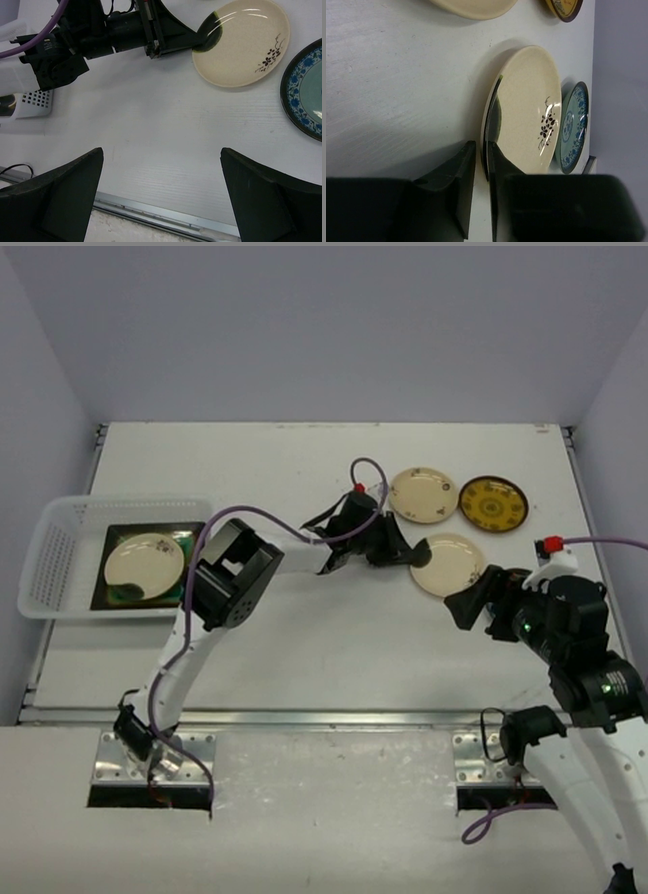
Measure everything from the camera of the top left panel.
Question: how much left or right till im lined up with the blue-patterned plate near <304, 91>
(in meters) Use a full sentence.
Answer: Laterally, the blue-patterned plate near <304, 91> lies away from the gripper tips by 0.202 m right.

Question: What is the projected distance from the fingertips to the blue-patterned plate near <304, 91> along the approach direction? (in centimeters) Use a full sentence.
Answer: Projected onto the approach axis, the distance from the fingertips to the blue-patterned plate near <304, 91> comes to 13.1 cm.

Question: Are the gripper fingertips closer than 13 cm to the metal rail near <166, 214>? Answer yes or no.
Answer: no

